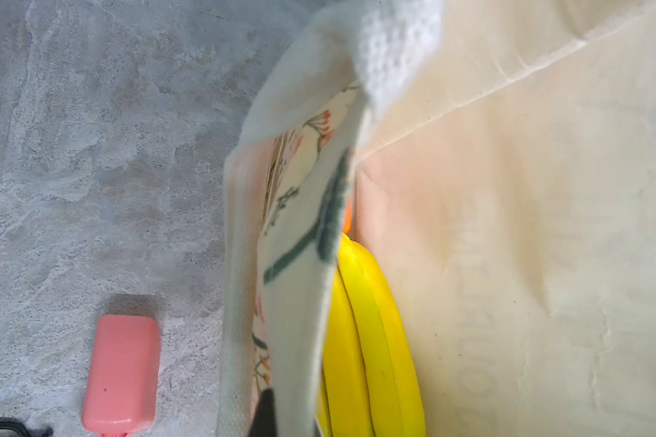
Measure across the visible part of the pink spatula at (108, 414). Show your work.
True size ~ 5.0 cm
Edge pixels: (82, 413), (154, 418)
Apparent size = sqrt((154 - 82)**2 + (418 - 413)**2) = 72 px
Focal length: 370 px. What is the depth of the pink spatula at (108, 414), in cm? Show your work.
Distance from the camera = focal length * true size / apparent size = 370 * 5.0 / 72 = 25.7 cm
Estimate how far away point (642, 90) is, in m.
0.16
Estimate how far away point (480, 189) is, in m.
0.24
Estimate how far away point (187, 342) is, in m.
0.31
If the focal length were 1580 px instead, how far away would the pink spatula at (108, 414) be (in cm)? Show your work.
Distance from the camera = focal length * true size / apparent size = 1580 * 5.0 / 72 = 109.7 cm
